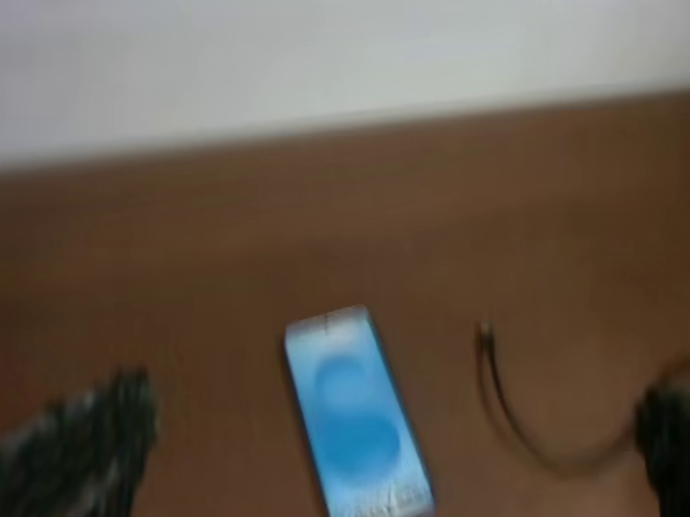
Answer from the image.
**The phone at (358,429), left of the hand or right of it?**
left

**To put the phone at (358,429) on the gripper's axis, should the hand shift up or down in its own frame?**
down

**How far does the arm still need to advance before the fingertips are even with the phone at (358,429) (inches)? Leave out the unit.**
9.0

